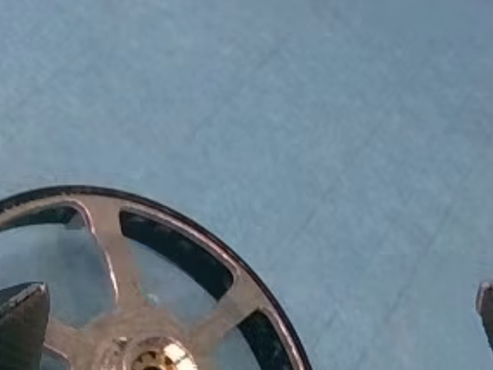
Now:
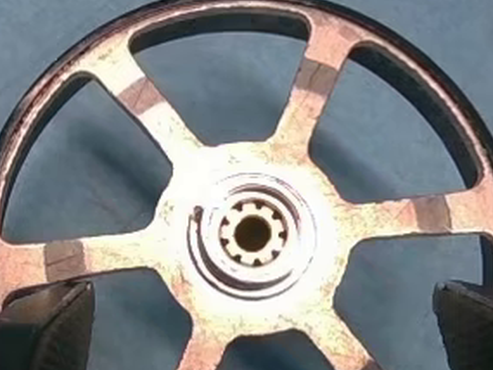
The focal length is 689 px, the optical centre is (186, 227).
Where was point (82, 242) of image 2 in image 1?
moved
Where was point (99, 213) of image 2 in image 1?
out of view
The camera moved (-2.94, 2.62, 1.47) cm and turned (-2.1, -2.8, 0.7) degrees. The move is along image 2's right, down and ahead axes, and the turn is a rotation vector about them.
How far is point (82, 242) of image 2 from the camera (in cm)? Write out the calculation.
Match in image 1: it moved, so can't triangulate
Depth ≈ 10.5 cm
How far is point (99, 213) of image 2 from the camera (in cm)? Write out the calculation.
Match in image 1: out of view, so can't triangulate
Depth ≈ 14.2 cm
